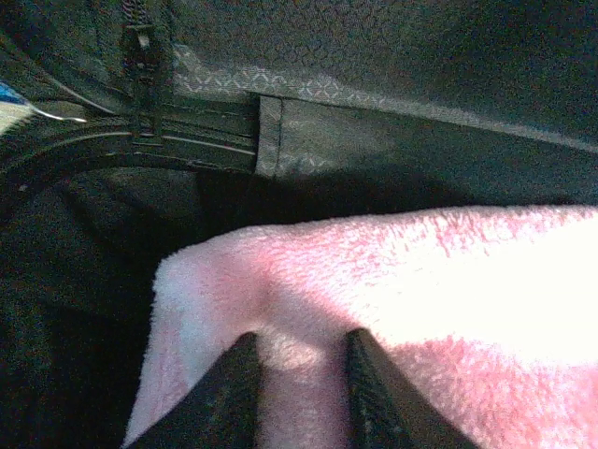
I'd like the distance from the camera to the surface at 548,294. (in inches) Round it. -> It's about 4in away.
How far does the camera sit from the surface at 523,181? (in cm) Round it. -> It's 17cm away.
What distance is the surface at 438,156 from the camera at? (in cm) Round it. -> Depth: 15cm.
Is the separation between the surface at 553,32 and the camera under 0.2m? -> Yep.
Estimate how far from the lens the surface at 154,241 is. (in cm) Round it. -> It's about 14cm away.
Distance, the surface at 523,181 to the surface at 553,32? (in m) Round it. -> That's roughly 0.06m.
